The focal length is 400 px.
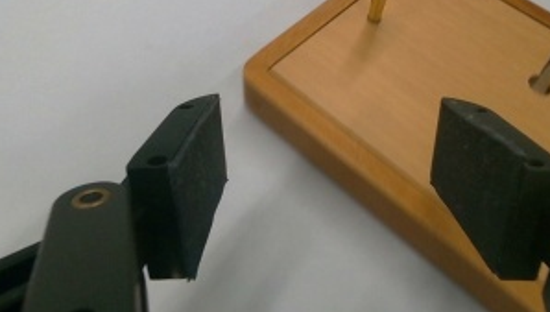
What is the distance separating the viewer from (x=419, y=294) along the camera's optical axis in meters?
0.127

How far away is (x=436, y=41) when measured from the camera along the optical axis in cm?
14.8

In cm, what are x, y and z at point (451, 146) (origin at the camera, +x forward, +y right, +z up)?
(9.6, 4.4, 0.2)

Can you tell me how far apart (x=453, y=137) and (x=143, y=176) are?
0.071 m

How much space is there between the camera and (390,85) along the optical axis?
0.137 meters

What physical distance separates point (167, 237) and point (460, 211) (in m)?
0.066

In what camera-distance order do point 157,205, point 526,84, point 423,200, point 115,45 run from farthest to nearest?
point 115,45, point 526,84, point 423,200, point 157,205

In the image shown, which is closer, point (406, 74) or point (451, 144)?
point (451, 144)

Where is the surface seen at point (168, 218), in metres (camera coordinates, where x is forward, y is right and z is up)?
(0.078, -0.020, -0.012)

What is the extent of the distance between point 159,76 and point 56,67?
1.64 inches

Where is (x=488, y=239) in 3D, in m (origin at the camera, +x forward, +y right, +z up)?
(0.082, 0.045, -0.018)

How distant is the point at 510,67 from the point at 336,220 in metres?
0.087

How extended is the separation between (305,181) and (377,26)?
66mm

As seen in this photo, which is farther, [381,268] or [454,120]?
[381,268]

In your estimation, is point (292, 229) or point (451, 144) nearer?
point (451, 144)

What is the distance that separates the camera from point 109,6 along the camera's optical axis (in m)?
0.184

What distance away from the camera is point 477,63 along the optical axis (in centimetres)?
14.3

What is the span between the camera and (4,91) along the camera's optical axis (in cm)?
15.9

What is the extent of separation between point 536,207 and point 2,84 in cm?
18.3

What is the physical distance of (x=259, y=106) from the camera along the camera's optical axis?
0.148 m

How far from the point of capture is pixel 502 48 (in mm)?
147

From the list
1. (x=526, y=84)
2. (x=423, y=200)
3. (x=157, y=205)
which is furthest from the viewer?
(x=526, y=84)

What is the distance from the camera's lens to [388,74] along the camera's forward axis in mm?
140
